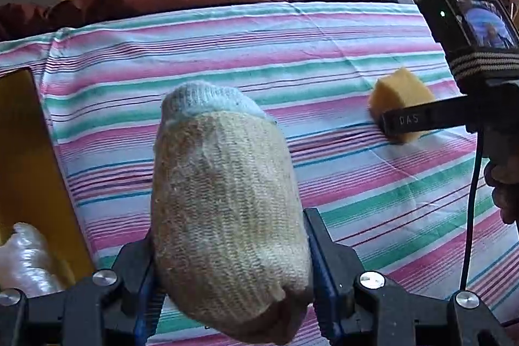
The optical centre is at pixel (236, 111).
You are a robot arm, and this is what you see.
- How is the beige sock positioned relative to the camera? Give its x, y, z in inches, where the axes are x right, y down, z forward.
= (-0.1, 1.0, 3.3)
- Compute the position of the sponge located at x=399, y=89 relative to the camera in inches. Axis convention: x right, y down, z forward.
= (6.5, -1.5, 12.0)
